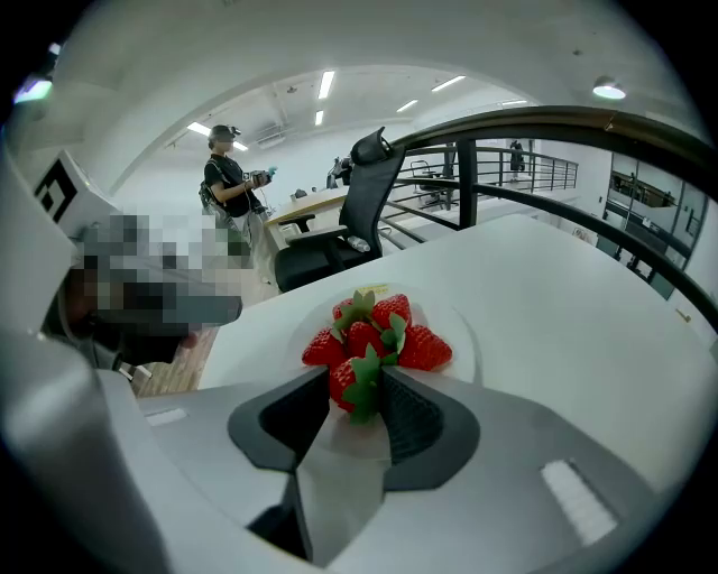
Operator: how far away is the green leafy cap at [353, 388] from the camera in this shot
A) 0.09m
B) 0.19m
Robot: A) 0.09m
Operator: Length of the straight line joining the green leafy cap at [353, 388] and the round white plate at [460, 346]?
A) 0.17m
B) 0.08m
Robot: B) 0.08m
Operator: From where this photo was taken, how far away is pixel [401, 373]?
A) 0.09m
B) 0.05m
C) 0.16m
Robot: A) 0.09m
